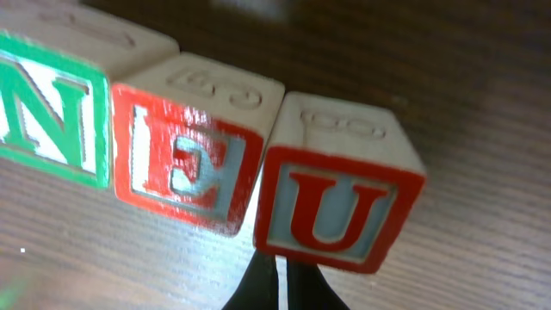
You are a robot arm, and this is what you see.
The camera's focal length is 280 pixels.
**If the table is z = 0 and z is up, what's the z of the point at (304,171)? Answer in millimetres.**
31 mm

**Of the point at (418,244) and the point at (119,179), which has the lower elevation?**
the point at (418,244)

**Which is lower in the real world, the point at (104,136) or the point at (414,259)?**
the point at (414,259)

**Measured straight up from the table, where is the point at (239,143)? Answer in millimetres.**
30 mm

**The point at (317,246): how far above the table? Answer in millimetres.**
31 mm

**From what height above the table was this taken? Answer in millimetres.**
75 mm

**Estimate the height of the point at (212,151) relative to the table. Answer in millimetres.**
30 mm

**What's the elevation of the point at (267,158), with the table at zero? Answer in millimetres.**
31 mm

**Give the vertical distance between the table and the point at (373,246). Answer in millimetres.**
30 mm

